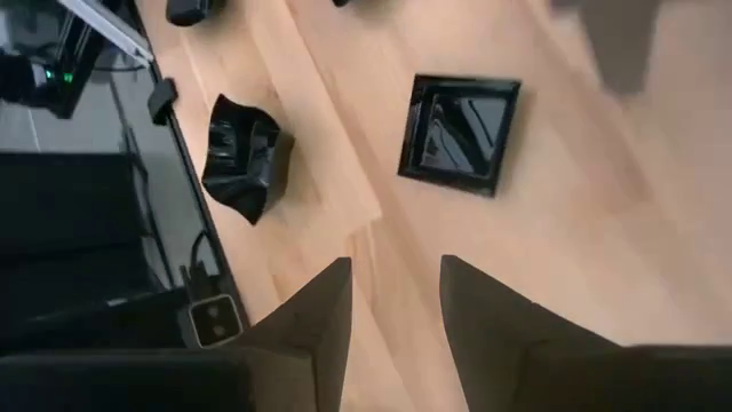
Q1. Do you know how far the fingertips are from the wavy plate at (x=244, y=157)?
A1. 22.9 centimeters.

